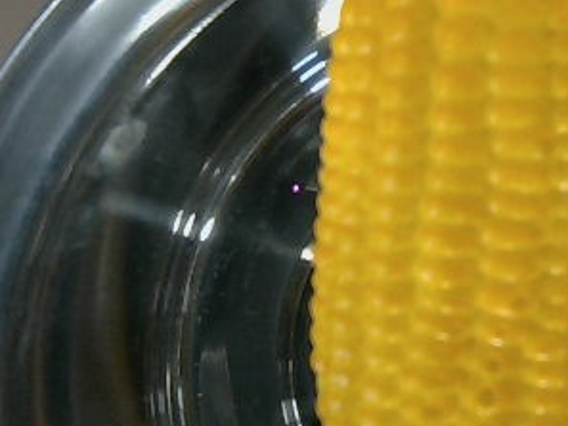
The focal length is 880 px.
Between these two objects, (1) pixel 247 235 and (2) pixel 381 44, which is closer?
(2) pixel 381 44

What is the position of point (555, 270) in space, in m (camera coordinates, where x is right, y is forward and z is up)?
(0.039, 0.125, -0.008)

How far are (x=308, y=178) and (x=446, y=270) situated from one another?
0.13m

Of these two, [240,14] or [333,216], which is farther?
[240,14]

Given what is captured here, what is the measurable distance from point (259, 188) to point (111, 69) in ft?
0.22

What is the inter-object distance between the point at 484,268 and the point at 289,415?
14.6cm

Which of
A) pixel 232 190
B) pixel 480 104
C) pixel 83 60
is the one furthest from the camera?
pixel 232 190

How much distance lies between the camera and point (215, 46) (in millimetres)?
205

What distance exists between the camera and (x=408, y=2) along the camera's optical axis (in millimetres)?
127

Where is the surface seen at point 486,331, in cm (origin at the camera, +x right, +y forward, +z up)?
(2.9, 12.7, -1.7)

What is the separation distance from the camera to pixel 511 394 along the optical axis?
12.8 cm

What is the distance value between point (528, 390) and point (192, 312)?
0.14m

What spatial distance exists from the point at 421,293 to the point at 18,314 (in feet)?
0.36

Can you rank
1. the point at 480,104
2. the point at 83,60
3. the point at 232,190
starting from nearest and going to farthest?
the point at 480,104
the point at 83,60
the point at 232,190

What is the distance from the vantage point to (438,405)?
13.1 centimetres

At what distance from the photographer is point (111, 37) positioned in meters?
0.19

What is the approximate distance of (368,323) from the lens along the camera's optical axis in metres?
0.13

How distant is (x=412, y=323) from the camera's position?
0.425ft

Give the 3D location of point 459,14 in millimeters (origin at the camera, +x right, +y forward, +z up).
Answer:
(25, 124, 29)

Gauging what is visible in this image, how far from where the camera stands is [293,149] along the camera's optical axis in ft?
0.81

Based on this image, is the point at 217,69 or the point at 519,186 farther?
the point at 217,69

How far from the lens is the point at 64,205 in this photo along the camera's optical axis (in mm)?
205

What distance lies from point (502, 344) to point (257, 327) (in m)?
0.14
